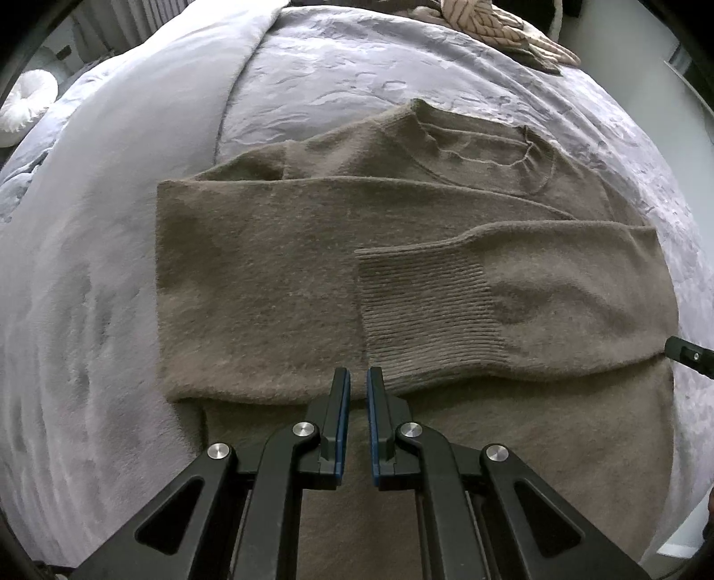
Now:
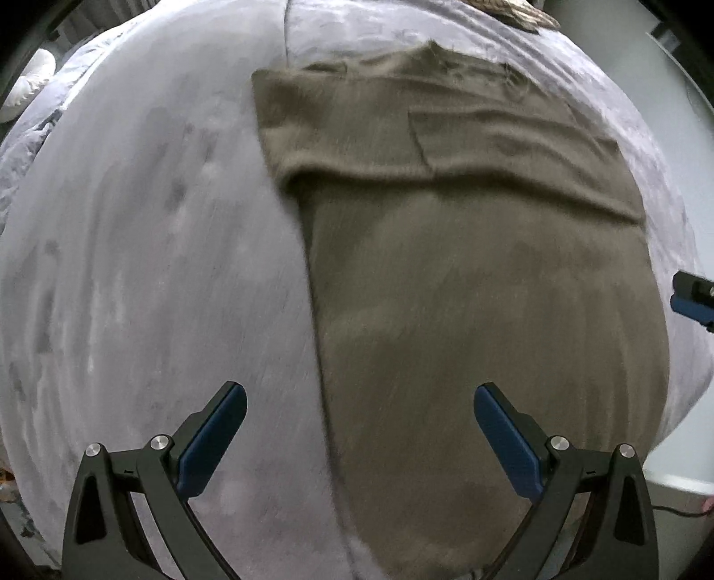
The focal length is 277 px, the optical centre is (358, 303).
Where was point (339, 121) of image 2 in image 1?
[247, 284]
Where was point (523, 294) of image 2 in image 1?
hidden
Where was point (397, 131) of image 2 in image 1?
[330, 302]
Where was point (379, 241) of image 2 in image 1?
hidden
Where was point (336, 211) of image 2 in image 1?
[232, 443]
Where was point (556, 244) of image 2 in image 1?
[545, 458]
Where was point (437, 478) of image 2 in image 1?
out of view
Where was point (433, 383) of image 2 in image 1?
out of view
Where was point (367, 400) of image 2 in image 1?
out of view
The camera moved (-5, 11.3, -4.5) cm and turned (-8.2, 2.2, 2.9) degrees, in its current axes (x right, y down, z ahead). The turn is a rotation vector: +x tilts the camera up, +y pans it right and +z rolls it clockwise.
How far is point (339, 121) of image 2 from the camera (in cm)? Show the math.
Match in image 1: (247, 284)
Lens distortion: too large to triangulate
Depth by eye ≈ 17.7 cm
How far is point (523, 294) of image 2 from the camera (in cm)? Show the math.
Match in image 1: hidden, so can't triangulate
Depth by eye ≈ 16.6 cm
